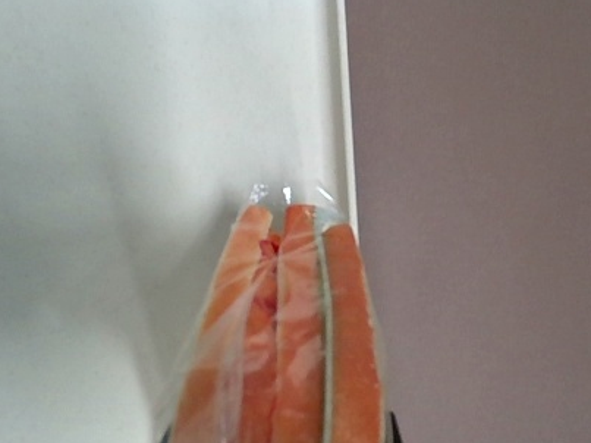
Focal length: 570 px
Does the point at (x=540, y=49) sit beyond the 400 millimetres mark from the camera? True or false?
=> False
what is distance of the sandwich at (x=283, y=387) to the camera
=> 128 millimetres
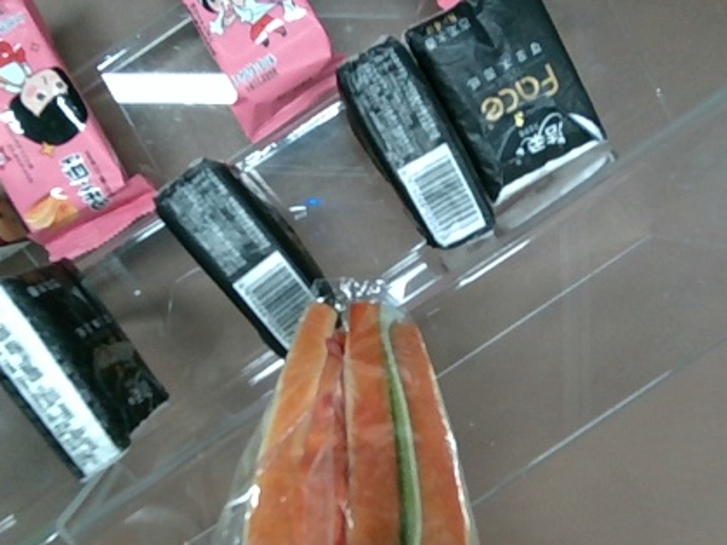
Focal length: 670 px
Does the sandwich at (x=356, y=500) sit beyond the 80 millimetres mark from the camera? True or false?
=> True
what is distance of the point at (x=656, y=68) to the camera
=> 373 millimetres
